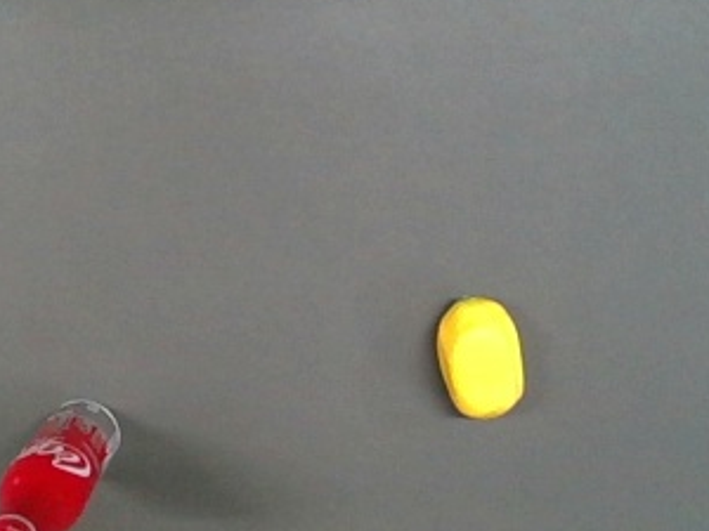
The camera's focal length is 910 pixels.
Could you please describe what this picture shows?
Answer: A yellow, rounded oblong object and a red Coca-Cola bottle, partly cut off at the lower left, are on a plain grey surface.
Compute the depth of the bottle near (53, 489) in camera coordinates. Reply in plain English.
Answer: Estimated at 50.0 cm.
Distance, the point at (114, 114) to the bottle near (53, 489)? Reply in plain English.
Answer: About 24.8 cm.
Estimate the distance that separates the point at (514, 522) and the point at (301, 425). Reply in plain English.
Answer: I'd say 16.5 cm.
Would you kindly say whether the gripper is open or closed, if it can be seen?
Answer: No gripper is visible.
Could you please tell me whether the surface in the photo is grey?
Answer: Yes, the surface is grey.
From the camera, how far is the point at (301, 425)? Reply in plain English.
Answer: Its depth is about 63.8 cm.
